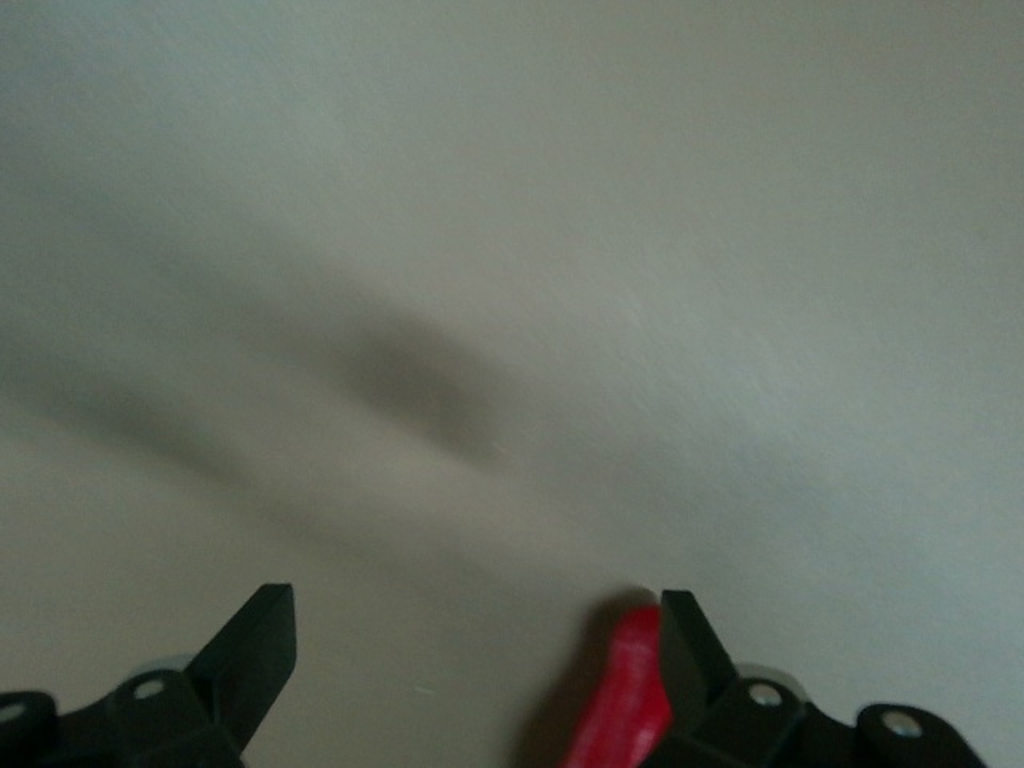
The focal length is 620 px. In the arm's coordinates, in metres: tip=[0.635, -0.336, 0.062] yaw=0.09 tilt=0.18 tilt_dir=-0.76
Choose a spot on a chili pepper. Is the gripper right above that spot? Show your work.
Chili pepper: pixel (628, 706)
Going straight down, the gripper lands at: (467, 522)
Error right in the image ≈ 0.059 m
Error up in the image ≈ -0.074 m
Image right, in the arm's axes = (cos(yaw), sin(yaw)) = (cos(0.09), sin(0.09)) = (0.996, 0.090)
Image up, in the arm's axes = (-sin(yaw), cos(yaw)) = (-0.090, 0.996)
Move = error right × image right + error up × image up = 0.059 × (0.996, 0.090) + (-0.074) × (-0.090, 0.996) = (0.065, -0.068) m
New position = tip + move = (0.635, -0.336) + (0.065, -0.068) = (0.700, -0.404) m
Length of the move = √(0.065² + (-0.068)²) = 0.094 m
Lined up (within 0.02 m)? 0.094 ≥ 0.02, so no
